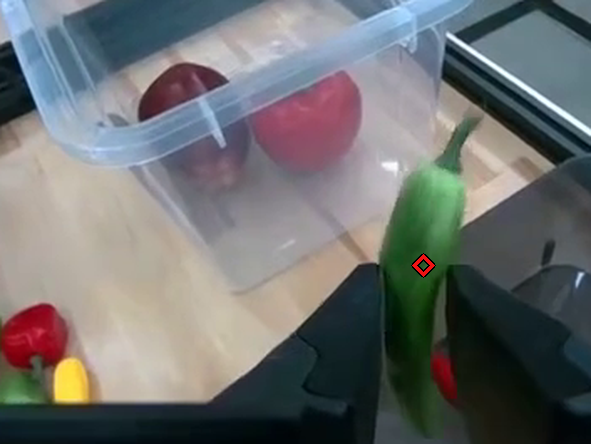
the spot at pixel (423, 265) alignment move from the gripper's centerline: 0.1 cm left; 0.6 cm up
